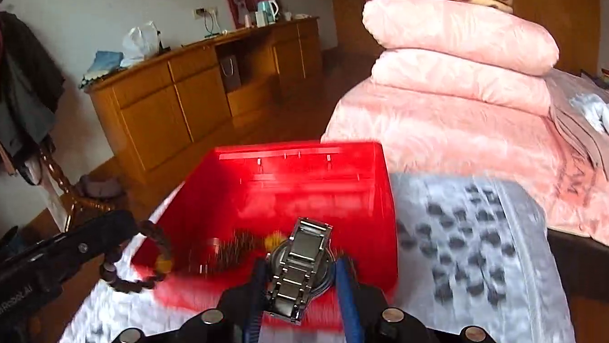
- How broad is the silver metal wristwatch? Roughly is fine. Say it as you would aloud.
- three centimetres
